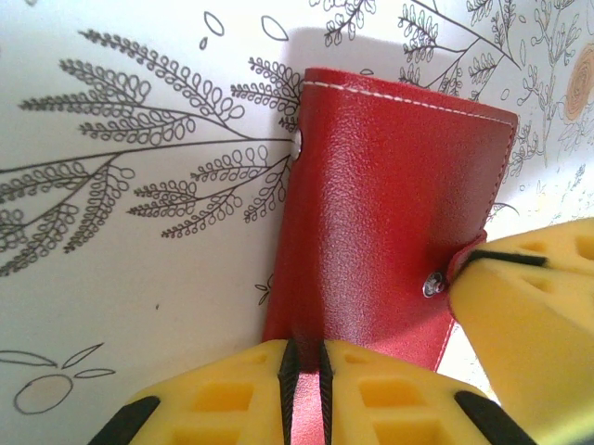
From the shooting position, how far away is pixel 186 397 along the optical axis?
64 millimetres

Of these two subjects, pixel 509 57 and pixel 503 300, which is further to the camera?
pixel 509 57

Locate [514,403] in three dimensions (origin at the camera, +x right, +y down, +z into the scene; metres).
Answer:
(0.047, 0.039, 0.078)

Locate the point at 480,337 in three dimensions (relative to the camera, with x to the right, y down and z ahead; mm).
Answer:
(43, 27, 85)

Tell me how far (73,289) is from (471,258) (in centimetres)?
8.5

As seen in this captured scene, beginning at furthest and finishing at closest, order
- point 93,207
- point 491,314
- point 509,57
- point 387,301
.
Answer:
point 509,57 > point 387,301 > point 491,314 > point 93,207

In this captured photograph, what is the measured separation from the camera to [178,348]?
81 millimetres

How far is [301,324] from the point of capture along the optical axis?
8.9 cm

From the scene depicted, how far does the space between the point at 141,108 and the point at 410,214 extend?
6.7cm

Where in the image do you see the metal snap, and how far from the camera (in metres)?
[432, 286], 0.114 metres

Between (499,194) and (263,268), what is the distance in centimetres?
13.1

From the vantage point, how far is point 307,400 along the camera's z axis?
0.100 m

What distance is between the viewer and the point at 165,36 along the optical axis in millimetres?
60

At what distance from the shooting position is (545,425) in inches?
2.85

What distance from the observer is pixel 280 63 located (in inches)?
2.97

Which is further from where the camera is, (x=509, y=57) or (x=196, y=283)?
(x=509, y=57)

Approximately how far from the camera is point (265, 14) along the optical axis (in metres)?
0.070

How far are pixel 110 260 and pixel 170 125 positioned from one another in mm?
27
